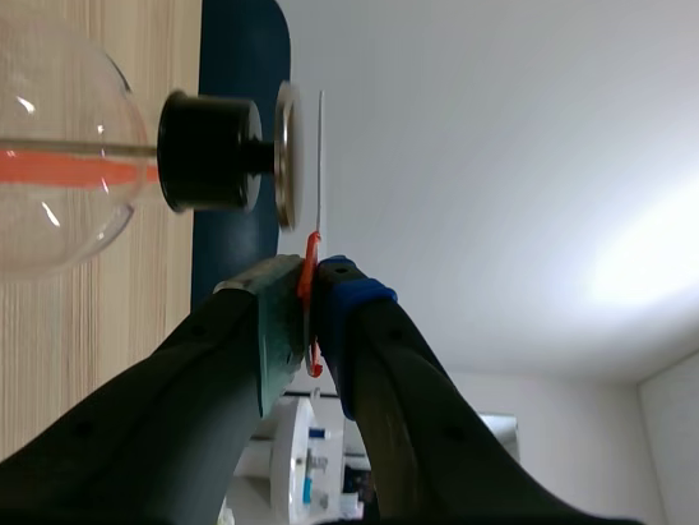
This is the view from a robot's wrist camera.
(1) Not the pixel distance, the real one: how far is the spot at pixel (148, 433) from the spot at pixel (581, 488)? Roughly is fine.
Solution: Looks like 9ft.
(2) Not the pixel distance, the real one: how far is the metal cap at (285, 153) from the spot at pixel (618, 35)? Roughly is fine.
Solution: Looks like 3ft.
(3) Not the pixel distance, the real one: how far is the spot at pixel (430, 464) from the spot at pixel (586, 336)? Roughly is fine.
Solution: Looks like 7ft.
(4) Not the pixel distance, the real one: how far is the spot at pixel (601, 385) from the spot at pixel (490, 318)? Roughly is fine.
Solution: Looks like 3ft.
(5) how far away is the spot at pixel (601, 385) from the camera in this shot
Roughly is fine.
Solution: The spot at pixel (601, 385) sits about 8ft away.
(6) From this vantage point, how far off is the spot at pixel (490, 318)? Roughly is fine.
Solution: It's about 6ft away.
